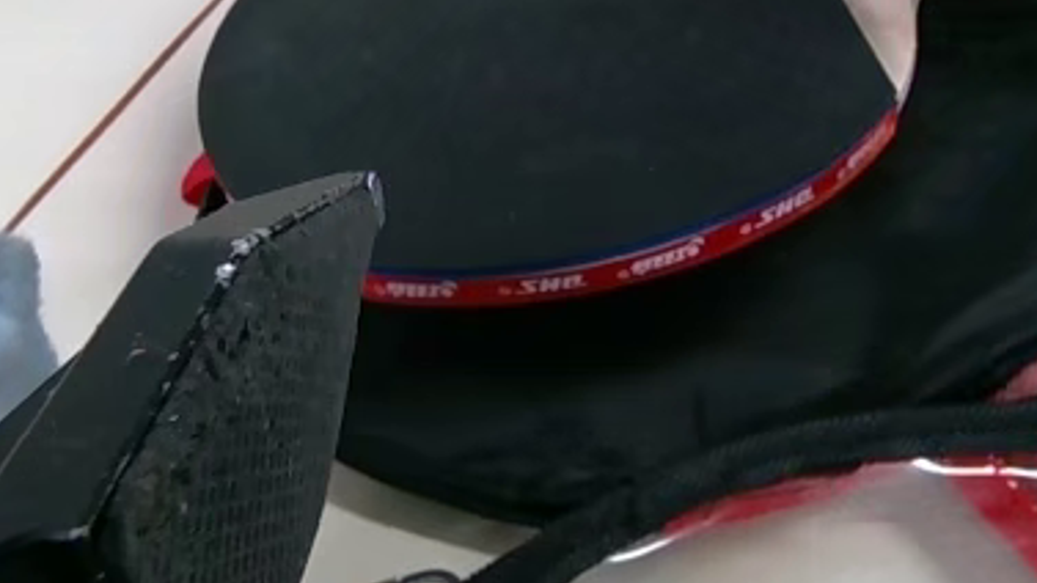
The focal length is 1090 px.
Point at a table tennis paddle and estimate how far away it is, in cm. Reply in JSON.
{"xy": [609, 50], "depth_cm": 23.5}
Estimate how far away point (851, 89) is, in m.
0.227
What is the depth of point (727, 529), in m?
0.207
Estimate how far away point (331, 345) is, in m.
0.088
